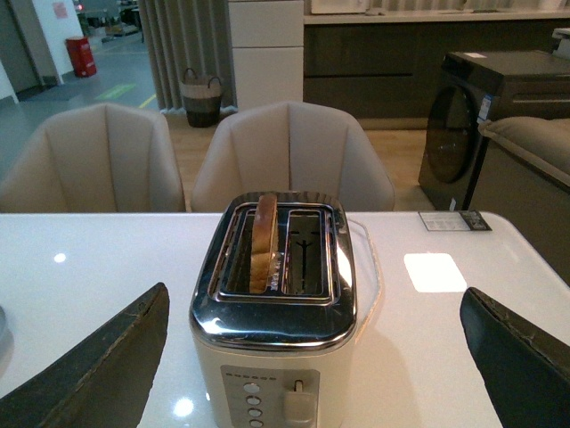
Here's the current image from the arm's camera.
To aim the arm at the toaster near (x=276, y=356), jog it one inch left and seven inches down.
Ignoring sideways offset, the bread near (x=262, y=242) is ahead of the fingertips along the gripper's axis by eight inches.
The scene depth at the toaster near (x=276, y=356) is eleven inches.
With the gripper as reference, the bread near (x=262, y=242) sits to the left.
